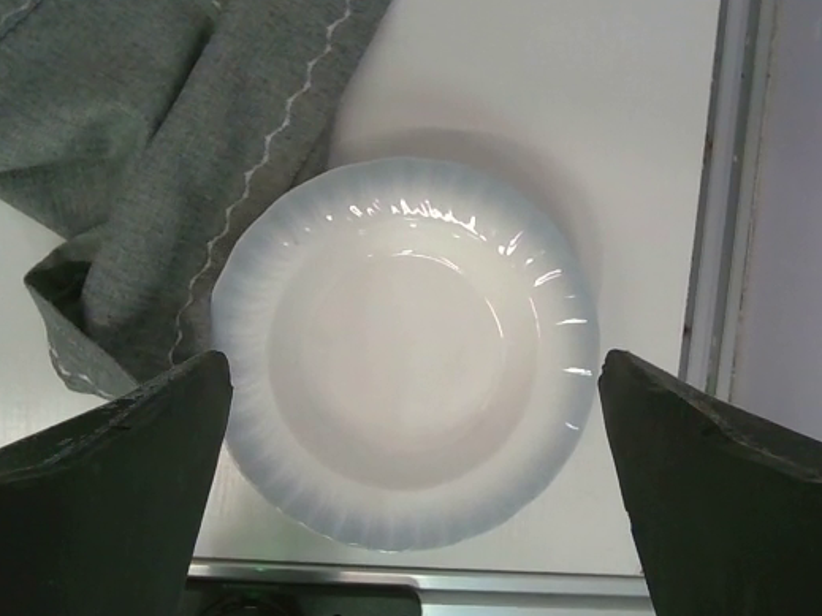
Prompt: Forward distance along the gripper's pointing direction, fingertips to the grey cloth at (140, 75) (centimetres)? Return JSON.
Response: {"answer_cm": 22.6}

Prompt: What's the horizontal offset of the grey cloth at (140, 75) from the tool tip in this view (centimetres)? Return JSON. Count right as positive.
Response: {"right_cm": -15.2}

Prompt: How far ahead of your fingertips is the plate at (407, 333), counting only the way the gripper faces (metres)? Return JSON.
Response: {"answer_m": 0.123}

